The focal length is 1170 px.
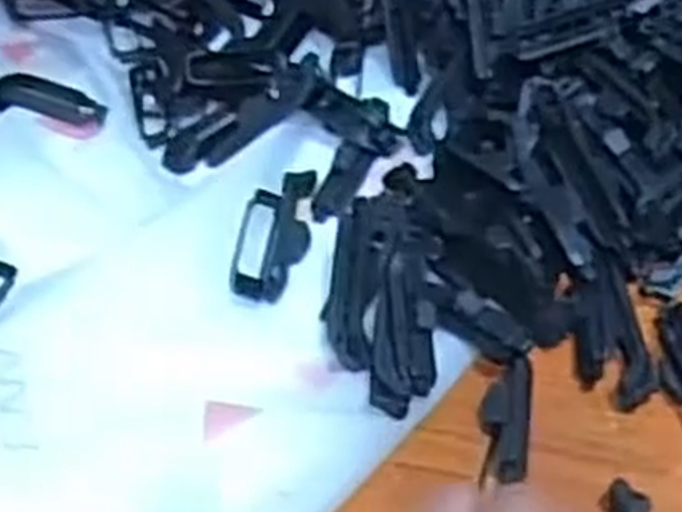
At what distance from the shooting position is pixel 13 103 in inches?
23.49

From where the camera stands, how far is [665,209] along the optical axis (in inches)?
18.72

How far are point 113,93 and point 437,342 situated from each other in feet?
0.756

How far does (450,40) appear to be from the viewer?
58.3cm

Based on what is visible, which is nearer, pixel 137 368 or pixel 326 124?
pixel 137 368

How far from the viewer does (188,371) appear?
493 mm

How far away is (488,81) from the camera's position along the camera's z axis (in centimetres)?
55.8

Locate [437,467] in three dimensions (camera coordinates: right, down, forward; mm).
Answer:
(38, 84, 462)

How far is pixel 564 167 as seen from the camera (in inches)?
19.88

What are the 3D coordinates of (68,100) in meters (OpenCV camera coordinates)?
(-0.136, -0.078, 0.600)

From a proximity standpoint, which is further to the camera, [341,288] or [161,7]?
[161,7]

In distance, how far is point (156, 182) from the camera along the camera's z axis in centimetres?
57.6

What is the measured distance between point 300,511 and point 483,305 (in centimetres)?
11.1

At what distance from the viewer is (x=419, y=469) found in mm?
463

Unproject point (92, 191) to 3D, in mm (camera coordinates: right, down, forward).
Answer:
(-118, -30, 568)

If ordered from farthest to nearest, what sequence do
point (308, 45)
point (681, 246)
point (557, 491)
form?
point (308, 45), point (681, 246), point (557, 491)

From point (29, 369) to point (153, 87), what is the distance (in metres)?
0.186

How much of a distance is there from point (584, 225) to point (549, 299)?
0.117 feet

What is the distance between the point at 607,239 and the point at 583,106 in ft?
0.227

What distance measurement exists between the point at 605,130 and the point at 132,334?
0.725 ft

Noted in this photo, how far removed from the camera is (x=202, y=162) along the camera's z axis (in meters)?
0.586

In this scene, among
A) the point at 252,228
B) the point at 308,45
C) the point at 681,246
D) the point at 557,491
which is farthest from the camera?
the point at 308,45

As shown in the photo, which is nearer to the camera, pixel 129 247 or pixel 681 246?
pixel 681 246
